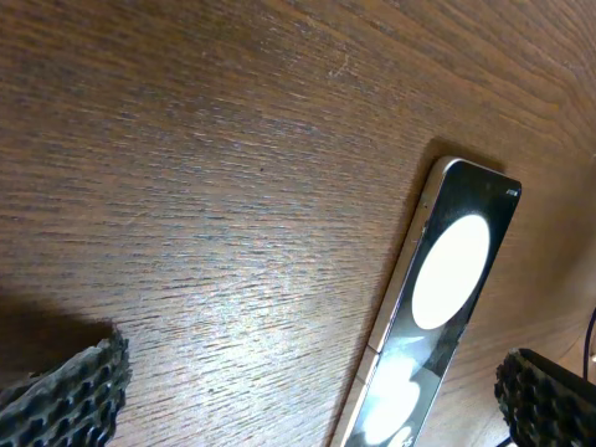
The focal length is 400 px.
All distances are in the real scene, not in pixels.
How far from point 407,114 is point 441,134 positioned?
23 mm

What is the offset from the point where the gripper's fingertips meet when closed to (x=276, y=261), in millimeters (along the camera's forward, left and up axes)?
(26, 11, 23)

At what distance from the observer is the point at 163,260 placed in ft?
0.325

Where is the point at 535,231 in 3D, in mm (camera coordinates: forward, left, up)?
(242, -148, -5)

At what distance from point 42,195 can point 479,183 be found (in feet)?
0.486

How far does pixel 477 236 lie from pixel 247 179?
0.118m

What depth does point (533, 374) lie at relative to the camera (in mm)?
84

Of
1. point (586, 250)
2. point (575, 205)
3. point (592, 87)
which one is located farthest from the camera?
point (586, 250)

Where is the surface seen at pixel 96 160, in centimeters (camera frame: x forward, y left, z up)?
(8.3, 4.0, 1.3)

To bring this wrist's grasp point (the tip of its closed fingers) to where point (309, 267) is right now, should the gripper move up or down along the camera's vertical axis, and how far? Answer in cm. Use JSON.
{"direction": "up", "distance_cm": 2.0}

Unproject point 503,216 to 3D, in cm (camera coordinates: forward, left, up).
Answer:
(18.4, -9.7, 0.3)

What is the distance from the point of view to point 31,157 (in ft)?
0.250

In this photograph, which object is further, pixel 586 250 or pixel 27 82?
pixel 586 250

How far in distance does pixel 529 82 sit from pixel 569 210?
13.8 centimetres

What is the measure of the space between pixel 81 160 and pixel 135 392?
0.062m

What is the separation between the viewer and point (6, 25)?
6.8 cm

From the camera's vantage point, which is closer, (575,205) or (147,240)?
(147,240)

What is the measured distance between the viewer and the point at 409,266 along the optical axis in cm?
15.4

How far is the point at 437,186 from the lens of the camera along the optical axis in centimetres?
14.7

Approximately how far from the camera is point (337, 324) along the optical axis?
5.92 inches

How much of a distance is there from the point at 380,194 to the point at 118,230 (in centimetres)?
8.5

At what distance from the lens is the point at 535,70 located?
175 mm

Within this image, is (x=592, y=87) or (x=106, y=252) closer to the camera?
(x=106, y=252)

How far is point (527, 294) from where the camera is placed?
275mm

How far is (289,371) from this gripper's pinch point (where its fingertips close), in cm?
5.2

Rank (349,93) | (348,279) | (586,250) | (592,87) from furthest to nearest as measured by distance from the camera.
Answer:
(586,250)
(592,87)
(348,279)
(349,93)

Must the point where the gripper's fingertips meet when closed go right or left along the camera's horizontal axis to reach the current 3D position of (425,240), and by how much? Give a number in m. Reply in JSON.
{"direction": "right", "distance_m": 0.044}
